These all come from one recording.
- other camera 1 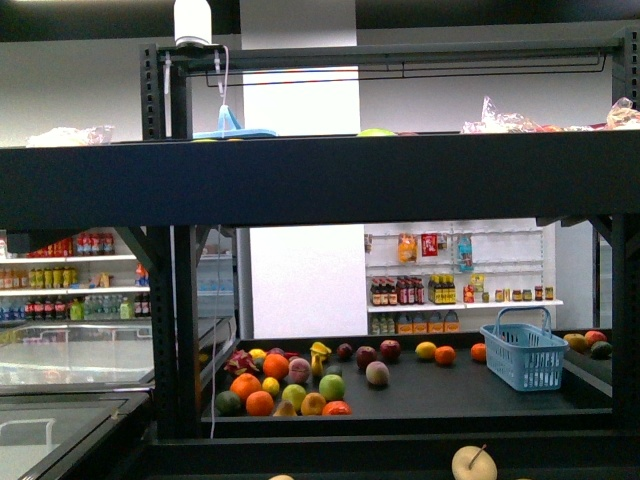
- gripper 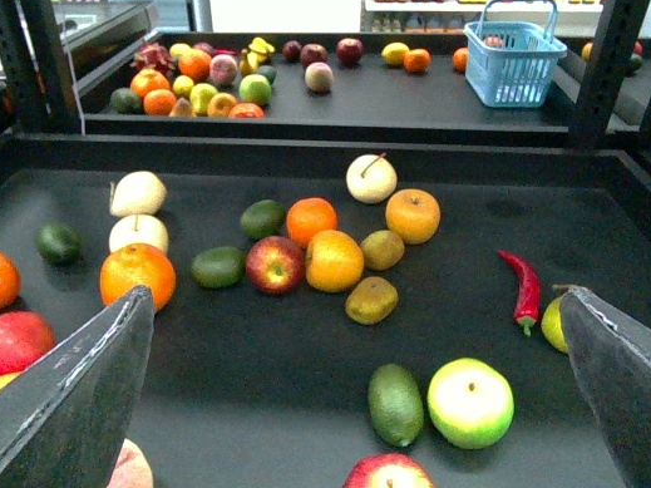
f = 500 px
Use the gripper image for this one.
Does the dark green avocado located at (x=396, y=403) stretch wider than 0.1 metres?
no
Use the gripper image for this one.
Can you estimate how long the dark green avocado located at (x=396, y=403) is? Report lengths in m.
0.083 metres
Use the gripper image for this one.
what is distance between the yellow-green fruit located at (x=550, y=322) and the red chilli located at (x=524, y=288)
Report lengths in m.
0.080 metres
